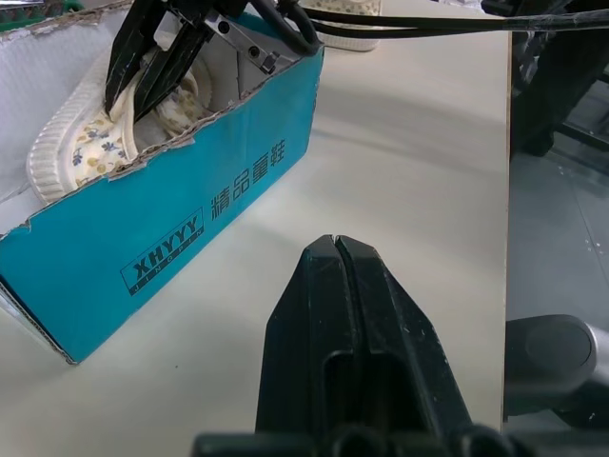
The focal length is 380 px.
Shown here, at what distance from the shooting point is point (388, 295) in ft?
0.227

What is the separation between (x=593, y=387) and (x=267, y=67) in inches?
13.42

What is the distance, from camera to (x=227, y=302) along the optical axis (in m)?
0.204

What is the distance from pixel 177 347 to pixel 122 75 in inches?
6.28

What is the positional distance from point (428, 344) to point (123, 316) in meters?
0.166

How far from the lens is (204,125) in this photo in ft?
0.550

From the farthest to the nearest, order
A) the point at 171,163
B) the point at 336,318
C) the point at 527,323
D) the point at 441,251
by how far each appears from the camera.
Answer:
the point at 527,323 → the point at 441,251 → the point at 171,163 → the point at 336,318

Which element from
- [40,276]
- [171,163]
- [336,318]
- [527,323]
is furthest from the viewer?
[527,323]

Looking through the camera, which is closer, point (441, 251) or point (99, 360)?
point (99, 360)

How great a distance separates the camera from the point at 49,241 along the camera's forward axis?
12.7cm

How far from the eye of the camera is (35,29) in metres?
0.211

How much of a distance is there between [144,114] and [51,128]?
2.01 inches

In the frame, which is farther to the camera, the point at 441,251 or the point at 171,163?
the point at 441,251

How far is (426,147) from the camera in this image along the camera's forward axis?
0.325m

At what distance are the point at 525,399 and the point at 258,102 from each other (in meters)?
0.328

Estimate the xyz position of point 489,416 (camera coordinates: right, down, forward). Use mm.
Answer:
(90, 91, 180)

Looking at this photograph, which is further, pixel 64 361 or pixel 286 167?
pixel 286 167

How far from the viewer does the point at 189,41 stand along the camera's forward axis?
217 mm

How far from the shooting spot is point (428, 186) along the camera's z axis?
0.289 m

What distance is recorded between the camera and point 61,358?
0.173 m

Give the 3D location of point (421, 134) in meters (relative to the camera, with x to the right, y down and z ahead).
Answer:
(0.105, -0.086, 0.337)

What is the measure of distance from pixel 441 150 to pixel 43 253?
297 mm

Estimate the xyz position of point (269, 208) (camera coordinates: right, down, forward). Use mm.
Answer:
(-23, -15, 255)
